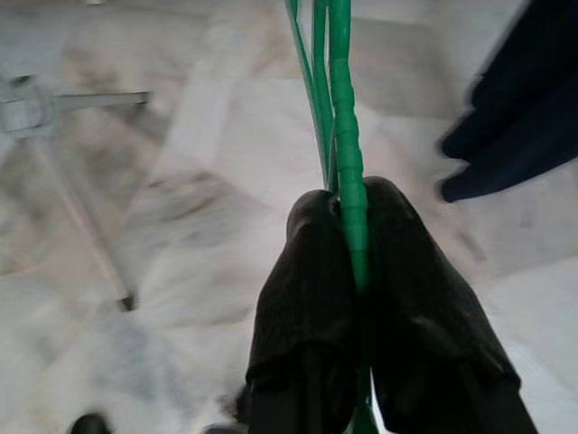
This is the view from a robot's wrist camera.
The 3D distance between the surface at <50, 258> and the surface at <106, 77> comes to forty-two centimetres.
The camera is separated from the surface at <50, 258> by seventy-six centimetres.
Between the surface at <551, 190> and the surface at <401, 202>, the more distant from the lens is the surface at <551, 190>.
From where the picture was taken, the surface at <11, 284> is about seventy-five centimetres away.
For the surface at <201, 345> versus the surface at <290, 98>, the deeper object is the surface at <290, 98>.
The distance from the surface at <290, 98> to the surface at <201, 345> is fifty-five centimetres.
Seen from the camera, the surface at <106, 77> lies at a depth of eighty-four centimetres.
